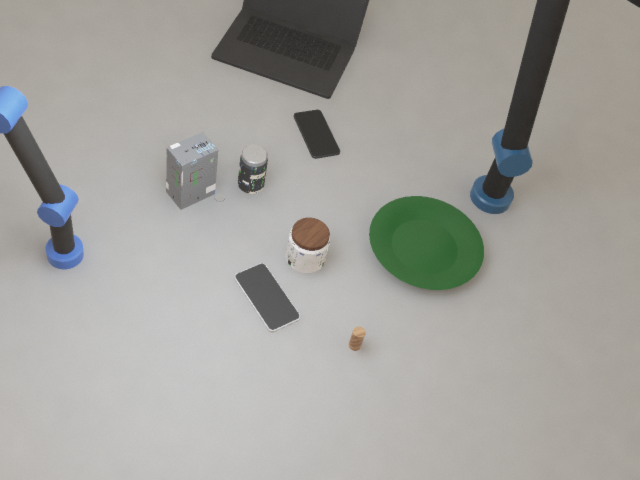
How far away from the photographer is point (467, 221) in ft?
6.503

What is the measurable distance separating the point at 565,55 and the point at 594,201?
21.71 inches

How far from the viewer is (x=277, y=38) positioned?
2.291 metres

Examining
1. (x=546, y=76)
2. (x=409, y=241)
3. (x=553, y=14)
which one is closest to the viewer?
(x=553, y=14)

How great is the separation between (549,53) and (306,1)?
32.91 inches

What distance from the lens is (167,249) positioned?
1836mm

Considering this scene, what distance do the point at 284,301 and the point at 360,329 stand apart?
0.178m

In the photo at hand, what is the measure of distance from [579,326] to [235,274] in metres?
0.761

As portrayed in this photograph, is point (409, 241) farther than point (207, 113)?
No

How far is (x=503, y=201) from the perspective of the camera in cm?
201.9

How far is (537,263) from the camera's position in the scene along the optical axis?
1964 mm

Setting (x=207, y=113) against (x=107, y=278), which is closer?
(x=107, y=278)

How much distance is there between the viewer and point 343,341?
1.761 meters

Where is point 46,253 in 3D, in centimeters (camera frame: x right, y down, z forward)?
(-56.2, 2.8, 175.2)

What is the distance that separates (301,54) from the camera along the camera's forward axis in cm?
226.5

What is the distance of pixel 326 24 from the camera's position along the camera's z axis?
2308 mm

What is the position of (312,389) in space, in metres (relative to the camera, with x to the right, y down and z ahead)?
(-0.015, 0.295, 1.684)

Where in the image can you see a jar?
(252, 169)
